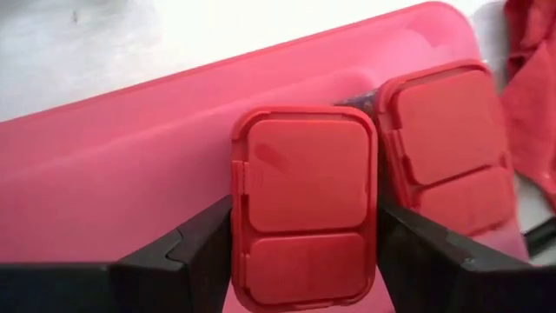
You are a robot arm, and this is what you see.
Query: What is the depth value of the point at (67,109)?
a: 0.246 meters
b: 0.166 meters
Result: b
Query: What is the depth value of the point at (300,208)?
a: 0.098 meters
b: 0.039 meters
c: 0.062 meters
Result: a
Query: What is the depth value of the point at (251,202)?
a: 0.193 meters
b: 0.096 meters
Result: b
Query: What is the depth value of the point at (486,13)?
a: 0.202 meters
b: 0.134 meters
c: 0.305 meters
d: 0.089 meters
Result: a
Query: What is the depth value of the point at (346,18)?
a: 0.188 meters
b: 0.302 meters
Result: a
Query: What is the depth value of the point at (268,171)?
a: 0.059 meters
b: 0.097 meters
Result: b
